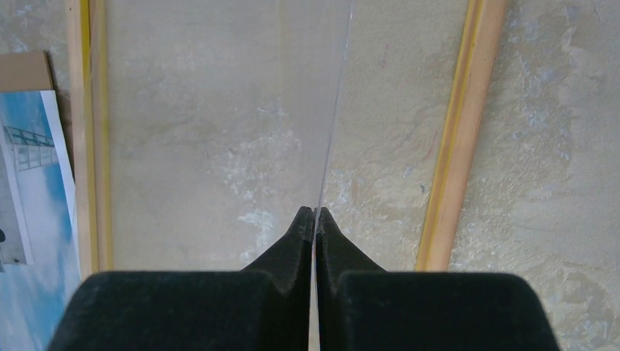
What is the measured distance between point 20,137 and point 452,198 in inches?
16.20

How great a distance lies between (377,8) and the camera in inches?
9.23

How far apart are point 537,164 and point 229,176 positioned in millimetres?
239

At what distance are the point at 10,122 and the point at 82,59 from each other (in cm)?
11.3

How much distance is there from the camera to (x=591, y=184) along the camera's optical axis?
221 mm

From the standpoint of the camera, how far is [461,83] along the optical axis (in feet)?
0.751

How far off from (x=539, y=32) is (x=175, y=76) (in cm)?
27.7

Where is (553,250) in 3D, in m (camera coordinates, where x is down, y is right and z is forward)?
(0.055, 0.180, 0.234)

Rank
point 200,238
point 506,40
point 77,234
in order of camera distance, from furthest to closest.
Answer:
point 77,234 → point 200,238 → point 506,40

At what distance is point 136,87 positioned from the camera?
29.5 centimetres

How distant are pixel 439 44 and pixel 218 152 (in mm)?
194

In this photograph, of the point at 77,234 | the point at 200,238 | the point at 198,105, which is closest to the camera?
the point at 198,105

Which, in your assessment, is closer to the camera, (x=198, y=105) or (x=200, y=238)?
(x=198, y=105)

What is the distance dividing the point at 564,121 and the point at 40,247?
49.9cm

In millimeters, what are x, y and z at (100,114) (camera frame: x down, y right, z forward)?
(-57, -196, 310)

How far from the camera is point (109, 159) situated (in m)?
0.317

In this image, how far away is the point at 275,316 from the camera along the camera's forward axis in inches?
1.72

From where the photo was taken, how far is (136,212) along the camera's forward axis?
0.321m

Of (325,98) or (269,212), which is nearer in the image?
(325,98)

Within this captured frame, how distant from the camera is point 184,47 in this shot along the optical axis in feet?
0.908

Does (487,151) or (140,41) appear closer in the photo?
(487,151)

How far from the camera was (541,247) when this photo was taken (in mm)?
236

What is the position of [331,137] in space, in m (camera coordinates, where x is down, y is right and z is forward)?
(-0.030, 0.017, 0.260)
